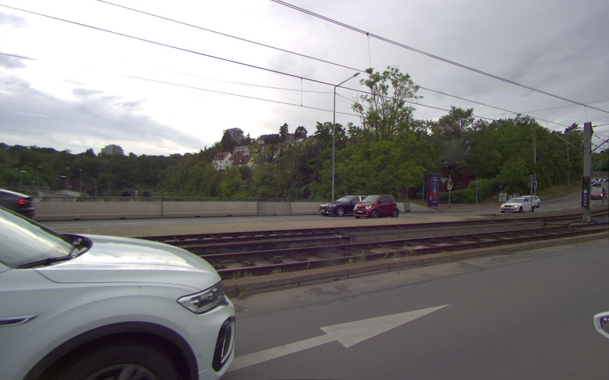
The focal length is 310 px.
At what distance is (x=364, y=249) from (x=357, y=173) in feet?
86.1

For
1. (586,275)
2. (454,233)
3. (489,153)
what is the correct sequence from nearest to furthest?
(586,275)
(454,233)
(489,153)

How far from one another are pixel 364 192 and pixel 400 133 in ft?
38.4

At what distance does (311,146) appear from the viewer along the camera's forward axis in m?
46.2

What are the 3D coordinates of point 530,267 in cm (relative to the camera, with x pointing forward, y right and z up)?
(637, 455, -148)

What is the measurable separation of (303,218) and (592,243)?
481 inches

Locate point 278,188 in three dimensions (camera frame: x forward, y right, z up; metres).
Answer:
(54.48, -4.98, 0.59)

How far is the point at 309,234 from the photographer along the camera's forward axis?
1092cm

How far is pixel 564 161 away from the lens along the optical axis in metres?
72.0

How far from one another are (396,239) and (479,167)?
72040 mm

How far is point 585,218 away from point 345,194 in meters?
19.0

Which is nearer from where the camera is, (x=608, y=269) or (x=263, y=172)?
(x=608, y=269)

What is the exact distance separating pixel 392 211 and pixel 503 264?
13.8m

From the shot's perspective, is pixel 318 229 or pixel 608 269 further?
pixel 318 229

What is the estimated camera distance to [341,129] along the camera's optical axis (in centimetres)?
5136

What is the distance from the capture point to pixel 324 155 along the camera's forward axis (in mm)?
43978

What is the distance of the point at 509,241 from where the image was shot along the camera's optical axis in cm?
879

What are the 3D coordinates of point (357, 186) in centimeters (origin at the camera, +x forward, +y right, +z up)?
(3241, 526, 59)

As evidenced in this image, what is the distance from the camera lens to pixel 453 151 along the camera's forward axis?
5864cm

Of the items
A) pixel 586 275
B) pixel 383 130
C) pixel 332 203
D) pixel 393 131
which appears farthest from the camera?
pixel 383 130

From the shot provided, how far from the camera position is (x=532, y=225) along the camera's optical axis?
14.5 m

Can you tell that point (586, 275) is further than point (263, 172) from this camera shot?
No

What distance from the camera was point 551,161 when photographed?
6311 centimetres
